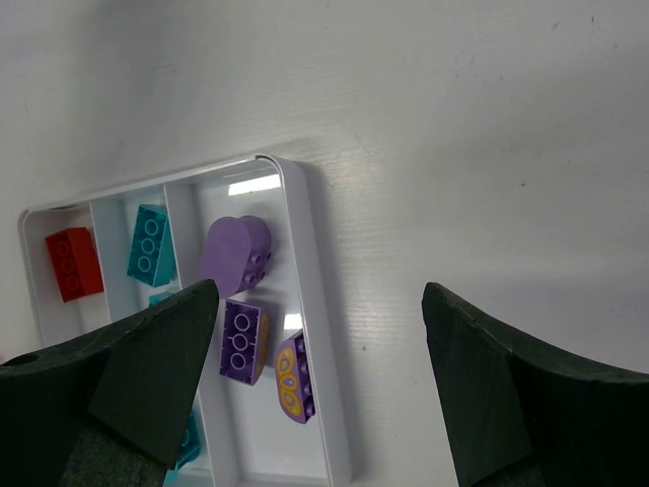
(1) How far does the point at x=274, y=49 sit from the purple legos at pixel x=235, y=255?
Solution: around 16.2 cm
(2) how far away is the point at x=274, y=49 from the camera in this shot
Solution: around 30.8 cm
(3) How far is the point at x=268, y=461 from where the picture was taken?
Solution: around 33.8 cm
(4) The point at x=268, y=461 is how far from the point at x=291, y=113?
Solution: around 29.0 cm
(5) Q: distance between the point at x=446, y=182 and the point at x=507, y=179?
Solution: around 3.9 cm
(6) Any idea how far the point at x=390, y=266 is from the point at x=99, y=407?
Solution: around 23.6 cm
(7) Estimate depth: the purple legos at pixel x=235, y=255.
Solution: around 29.3 cm
